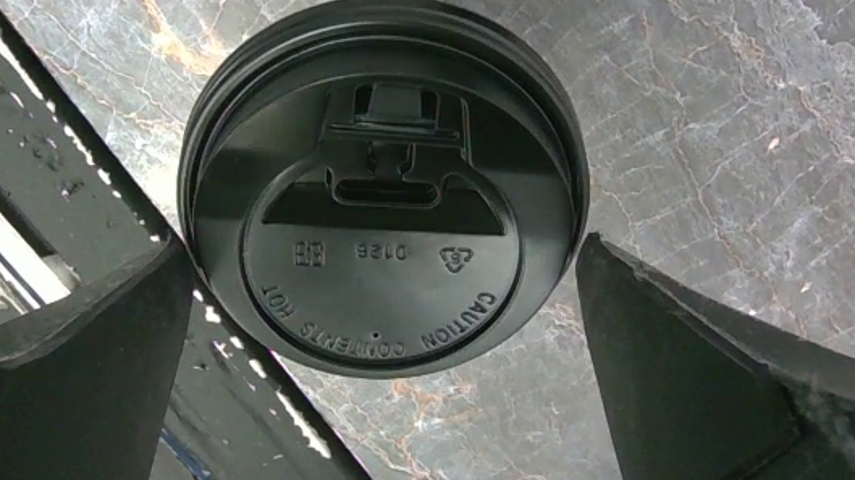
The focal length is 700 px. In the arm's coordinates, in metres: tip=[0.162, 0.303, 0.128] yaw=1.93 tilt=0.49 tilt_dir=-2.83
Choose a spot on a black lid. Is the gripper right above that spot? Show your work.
Black lid: at (387, 173)
Where the gripper would land: (383, 255)
Gap right in the image ≈ 0.000 m
Gap up in the image ≈ 0.021 m
Image right, in the arm's axes = (cos(yaw), sin(yaw)) = (cos(1.93), sin(1.93)) = (-0.352, 0.936)
Image up, in the arm's axes = (-sin(yaw), cos(yaw)) = (-0.936, -0.352)
Move = gap right × image right + gap up × image up = 0.000 × (-0.352, 0.936) + 0.021 × (-0.936, -0.352) = (-0.020, -0.007) m
Goal = tip + move = (0.162, 0.303) + (-0.020, -0.007) = (0.142, 0.296) m
Length of the move = √((-0.020)² + (-0.007)²) = 0.021 m
Lined up (within 0.02 m)? 0.021 ≥ 0.02, so no
